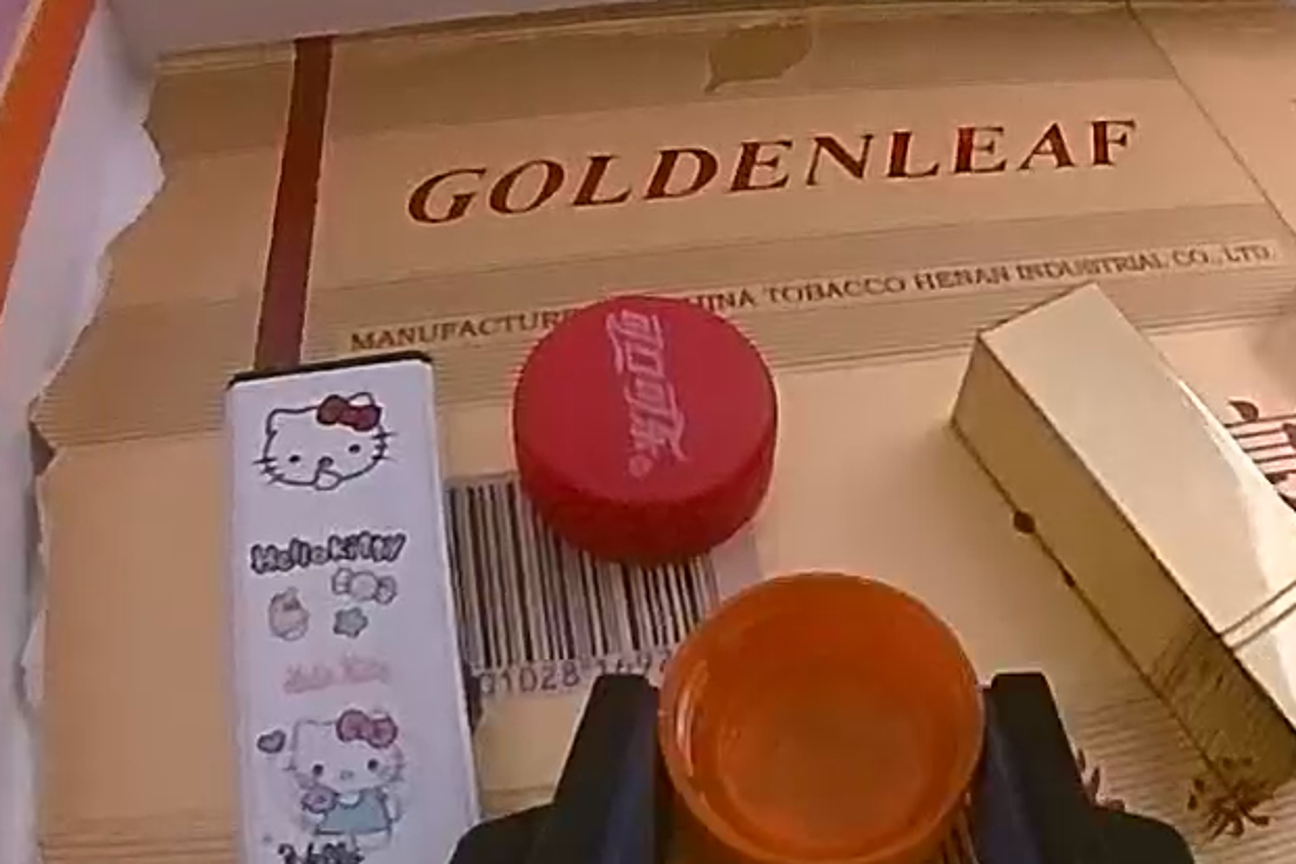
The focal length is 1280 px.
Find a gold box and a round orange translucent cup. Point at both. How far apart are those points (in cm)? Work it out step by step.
Gold box: pixel (1159, 520), depth ~ 13.2 cm
Round orange translucent cup: pixel (823, 708), depth ~ 12.4 cm
Offset in the image plane ~ 4.0 cm
Depth offset = 13.2 - 12.4 = 0.8 cm
Straight-line distance = sqrt(offset in the image plane**2 + depth offset**2) = sqrt(4.0**2 + 0.8**2) = 4.1 cm
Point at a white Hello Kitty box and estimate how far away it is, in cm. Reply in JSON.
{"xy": [360, 802], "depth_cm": 11.0}
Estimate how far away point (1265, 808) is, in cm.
13.2
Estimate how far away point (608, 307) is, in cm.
14.5
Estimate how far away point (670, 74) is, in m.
0.20
